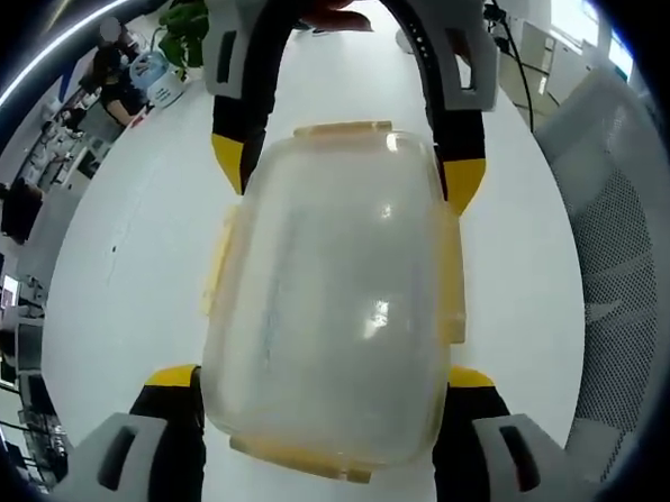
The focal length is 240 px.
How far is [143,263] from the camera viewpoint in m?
0.224

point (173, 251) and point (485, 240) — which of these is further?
point (173, 251)

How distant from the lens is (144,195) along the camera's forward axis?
11.24 inches

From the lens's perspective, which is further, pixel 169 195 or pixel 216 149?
pixel 169 195

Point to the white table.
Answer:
(120, 267)

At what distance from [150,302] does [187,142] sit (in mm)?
273

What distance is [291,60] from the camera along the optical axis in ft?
1.236

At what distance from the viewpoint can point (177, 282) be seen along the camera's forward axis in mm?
200

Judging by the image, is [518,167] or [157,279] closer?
[518,167]

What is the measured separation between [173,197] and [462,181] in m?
0.319

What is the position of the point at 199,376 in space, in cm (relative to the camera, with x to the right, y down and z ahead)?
(-6.3, 5.8, 8.6)

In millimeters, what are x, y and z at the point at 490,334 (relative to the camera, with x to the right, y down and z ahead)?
(109, 56, 131)

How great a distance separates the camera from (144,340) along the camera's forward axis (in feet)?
0.592

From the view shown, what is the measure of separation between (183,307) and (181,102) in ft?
1.913

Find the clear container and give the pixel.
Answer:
(328,312)

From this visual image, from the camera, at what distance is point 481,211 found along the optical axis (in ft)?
0.553

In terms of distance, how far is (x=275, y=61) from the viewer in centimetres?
8.7

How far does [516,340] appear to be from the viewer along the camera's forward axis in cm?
12.4

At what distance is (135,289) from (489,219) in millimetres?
380
